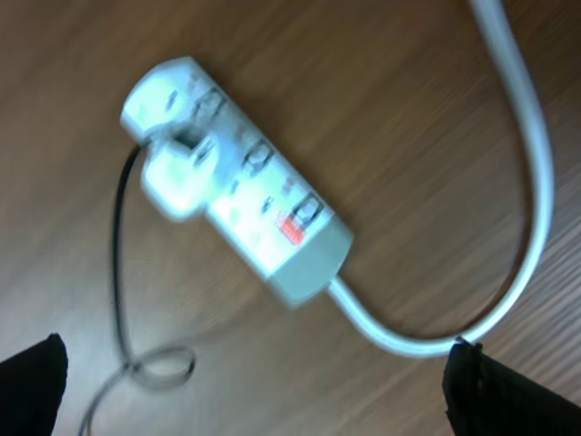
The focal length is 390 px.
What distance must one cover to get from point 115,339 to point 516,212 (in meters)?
0.33

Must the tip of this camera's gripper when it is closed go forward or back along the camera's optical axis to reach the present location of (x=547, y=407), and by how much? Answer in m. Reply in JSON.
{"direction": "back", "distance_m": 0.027}

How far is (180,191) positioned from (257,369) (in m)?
0.16

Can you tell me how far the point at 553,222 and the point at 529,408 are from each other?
0.27 meters

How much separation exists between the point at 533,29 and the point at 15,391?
0.36 m

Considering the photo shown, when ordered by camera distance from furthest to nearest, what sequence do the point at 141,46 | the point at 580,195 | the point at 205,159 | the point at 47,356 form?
the point at 141,46, the point at 580,195, the point at 205,159, the point at 47,356

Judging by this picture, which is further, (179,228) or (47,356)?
(179,228)

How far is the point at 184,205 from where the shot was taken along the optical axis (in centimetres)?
26.6

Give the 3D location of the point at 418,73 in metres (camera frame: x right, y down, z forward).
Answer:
(0.095, -0.108, 0.302)

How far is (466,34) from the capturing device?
0.30 m

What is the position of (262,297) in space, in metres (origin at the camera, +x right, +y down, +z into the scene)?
(-0.023, 0.064, 0.316)

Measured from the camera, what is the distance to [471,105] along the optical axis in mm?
299

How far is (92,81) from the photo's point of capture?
32.1 cm

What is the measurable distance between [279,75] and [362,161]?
0.09 meters

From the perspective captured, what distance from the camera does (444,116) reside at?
0.30 meters

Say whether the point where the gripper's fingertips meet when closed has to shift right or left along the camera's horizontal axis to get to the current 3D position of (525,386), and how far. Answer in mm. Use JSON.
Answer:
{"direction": "right", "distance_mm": 51}

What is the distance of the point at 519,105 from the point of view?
0.30m

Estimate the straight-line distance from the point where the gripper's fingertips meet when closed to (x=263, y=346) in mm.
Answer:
234

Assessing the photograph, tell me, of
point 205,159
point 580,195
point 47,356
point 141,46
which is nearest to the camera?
point 47,356

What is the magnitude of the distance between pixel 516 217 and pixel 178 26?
30.0 cm

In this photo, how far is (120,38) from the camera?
31.8cm

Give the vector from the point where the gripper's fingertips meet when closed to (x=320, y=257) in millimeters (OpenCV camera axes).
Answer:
(29, -6, 194)

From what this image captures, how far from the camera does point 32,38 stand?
324 mm

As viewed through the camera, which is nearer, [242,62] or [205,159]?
[205,159]

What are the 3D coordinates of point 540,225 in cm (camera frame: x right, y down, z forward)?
(17.8, 0.6, 29.6)

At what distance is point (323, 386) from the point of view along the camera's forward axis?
0.31 meters

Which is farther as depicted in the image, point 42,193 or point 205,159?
point 42,193
